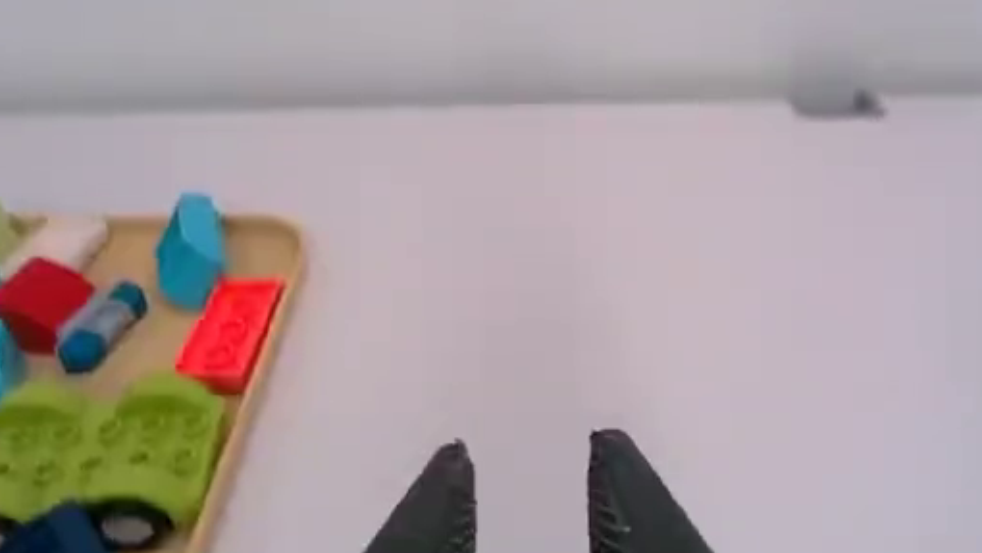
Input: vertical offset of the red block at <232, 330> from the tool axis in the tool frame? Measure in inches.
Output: down 5.2 in
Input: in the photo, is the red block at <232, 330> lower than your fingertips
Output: no
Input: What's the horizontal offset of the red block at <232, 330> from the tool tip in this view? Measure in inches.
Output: left 5.4 in
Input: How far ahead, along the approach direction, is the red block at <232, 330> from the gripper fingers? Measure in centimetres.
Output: around 21.4 cm
